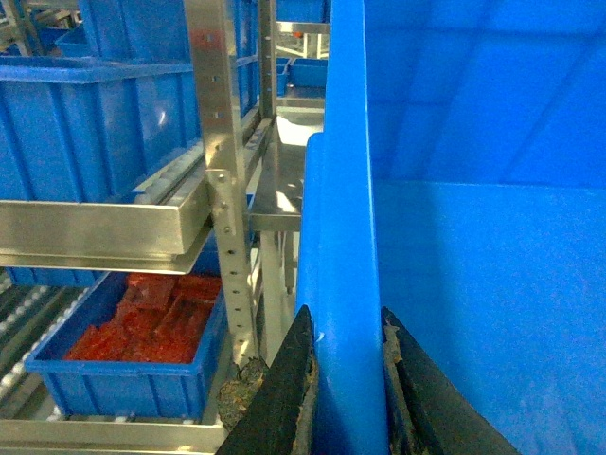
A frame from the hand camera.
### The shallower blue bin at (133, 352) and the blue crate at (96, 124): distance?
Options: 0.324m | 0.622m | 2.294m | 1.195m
0.622m

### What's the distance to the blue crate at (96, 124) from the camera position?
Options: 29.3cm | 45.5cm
45.5cm

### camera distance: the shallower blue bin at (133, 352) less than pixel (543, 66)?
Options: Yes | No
No

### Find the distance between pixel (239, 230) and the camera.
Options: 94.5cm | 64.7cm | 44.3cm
64.7cm

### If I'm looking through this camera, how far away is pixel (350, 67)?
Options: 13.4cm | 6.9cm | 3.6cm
13.4cm

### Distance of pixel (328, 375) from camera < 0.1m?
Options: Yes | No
Yes

